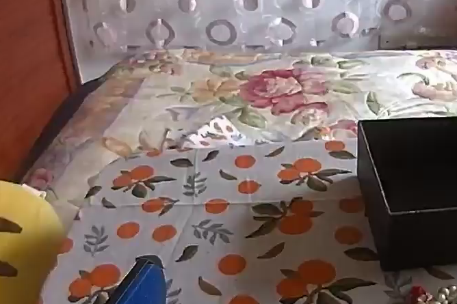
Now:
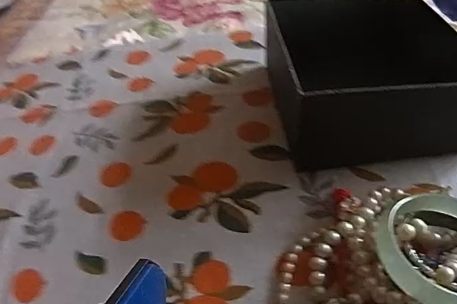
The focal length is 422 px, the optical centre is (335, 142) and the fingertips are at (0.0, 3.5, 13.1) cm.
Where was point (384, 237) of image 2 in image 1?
out of view
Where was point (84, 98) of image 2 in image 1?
[199, 195]
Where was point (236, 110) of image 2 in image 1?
[333, 215]
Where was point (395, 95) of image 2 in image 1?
out of view
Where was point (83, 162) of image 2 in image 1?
[202, 252]
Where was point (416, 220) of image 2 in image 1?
out of view
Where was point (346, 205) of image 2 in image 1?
[421, 300]
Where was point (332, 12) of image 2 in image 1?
[414, 133]
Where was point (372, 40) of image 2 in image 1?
[449, 155]
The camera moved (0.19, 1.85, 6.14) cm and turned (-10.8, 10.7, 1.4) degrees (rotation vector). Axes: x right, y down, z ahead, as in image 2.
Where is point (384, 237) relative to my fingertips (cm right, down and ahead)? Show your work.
In image 1: out of view, so can't triangulate
Depth ≈ 17.7 cm
Right of the camera = (x - centre x) · depth / focal length = (384 - 335) · 17.7 / 422 = 2.1 cm
Down from the camera = (y - centre y) · depth / focal length = (237 - 142) · 17.7 / 422 = 4.0 cm
Offset = (right, down, depth) - fingertips = (2.1, 4.0, 17.7) - (0.0, 3.5, 13.1) = (2.1, 0.5, 4.6) cm
Is that point where the fingertips would close? no
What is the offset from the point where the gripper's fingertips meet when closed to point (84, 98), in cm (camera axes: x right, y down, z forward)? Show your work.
In image 1: (199, 195)
Lens distortion: too large to triangulate
Depth ≈ 28.0 cm
Right of the camera ≈ -19.2 cm
Down from the camera ≈ -3.4 cm
Offset = (right, down, depth) - fingertips = (-19.2, -3.4, 28.0) - (0.0, 3.5, 13.1) = (-19.2, -6.9, 14.9) cm
Is that point where the fingertips would close? no
